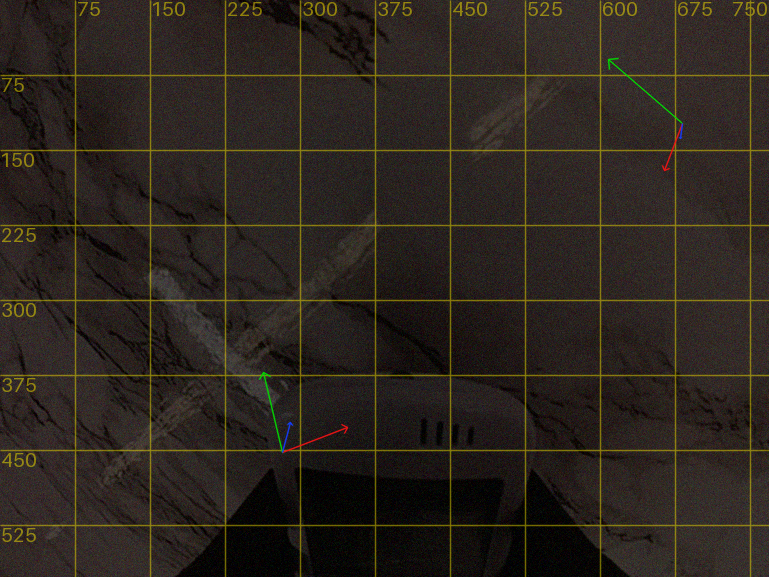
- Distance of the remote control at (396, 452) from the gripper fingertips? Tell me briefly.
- The remote control at (396, 452) is 3.1 cm away.
